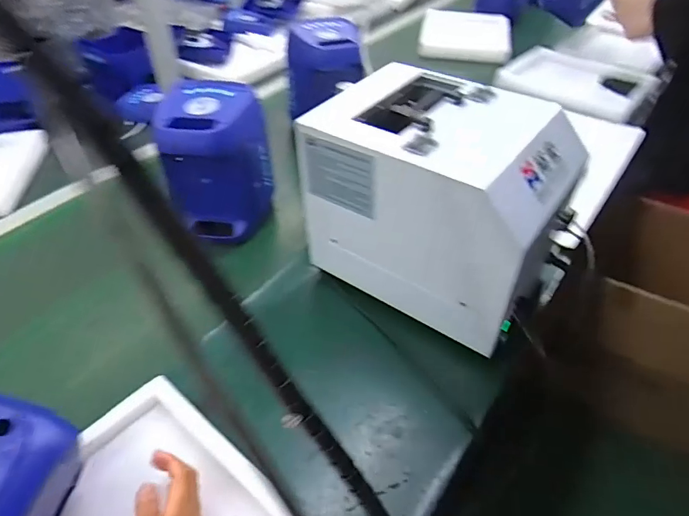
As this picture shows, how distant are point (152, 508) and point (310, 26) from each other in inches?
39.18

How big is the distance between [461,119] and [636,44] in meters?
1.117

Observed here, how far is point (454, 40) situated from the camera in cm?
163.5

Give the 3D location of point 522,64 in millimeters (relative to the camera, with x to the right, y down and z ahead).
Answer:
(556, -607, 1449)

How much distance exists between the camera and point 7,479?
1.239 ft

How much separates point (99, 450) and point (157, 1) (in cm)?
91.4

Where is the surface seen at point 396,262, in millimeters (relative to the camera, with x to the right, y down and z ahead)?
(75, 6, 673)

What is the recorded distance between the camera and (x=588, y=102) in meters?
1.234

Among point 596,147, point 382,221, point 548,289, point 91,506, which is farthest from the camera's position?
point 596,147

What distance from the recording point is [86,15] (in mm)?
1483

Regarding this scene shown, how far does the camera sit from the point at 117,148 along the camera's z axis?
23.6cm

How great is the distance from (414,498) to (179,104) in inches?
26.80

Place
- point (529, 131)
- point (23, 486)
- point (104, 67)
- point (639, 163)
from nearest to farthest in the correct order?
1. point (23, 486)
2. point (529, 131)
3. point (104, 67)
4. point (639, 163)

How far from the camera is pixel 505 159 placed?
558mm

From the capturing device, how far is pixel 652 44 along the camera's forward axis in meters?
1.354

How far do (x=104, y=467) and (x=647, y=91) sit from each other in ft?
5.136

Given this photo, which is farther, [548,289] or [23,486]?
[548,289]

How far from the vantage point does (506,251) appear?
0.528 metres

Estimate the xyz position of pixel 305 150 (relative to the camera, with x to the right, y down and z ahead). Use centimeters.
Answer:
(-5.5, -15.1, 64.8)

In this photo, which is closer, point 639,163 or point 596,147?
point 596,147

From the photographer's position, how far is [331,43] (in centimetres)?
101.8

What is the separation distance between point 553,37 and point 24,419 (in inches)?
75.91

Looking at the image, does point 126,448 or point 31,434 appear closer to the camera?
point 31,434
